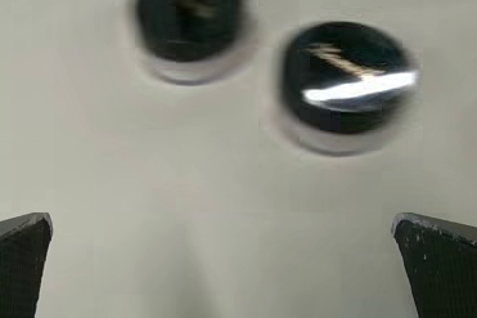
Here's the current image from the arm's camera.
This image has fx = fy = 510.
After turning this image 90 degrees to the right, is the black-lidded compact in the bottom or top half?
Bottom.
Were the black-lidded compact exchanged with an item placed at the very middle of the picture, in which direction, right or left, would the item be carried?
Right.
